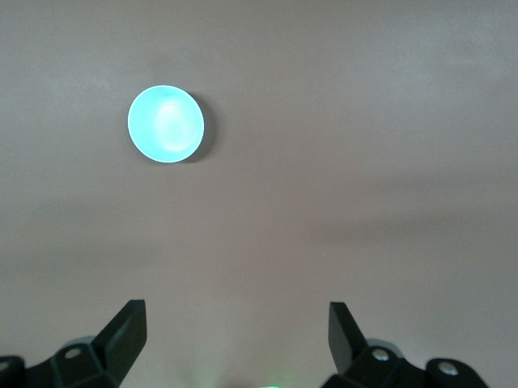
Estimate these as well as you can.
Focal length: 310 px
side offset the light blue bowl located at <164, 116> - 14.8 cm left
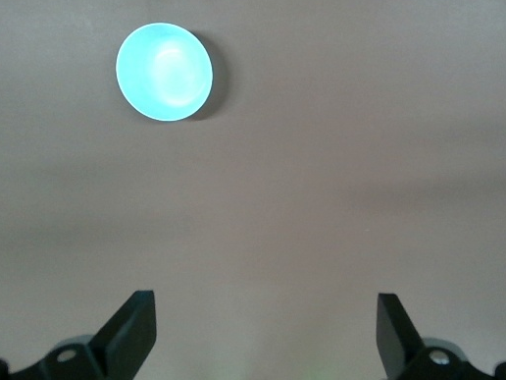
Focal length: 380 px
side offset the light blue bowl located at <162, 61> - 16.3 cm left
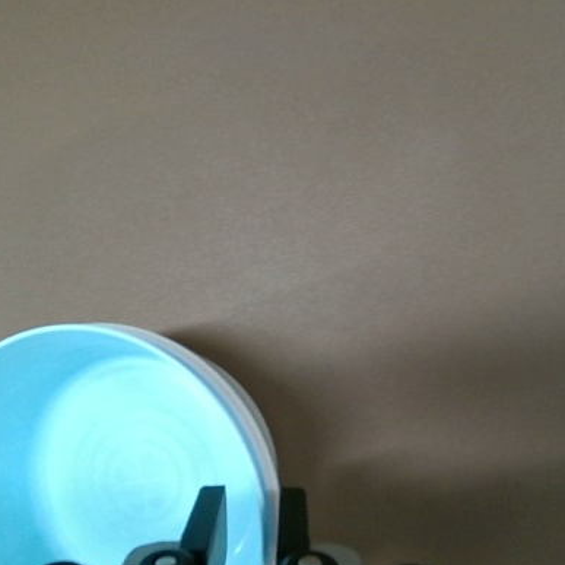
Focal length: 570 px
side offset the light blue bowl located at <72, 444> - 7.3 cm left
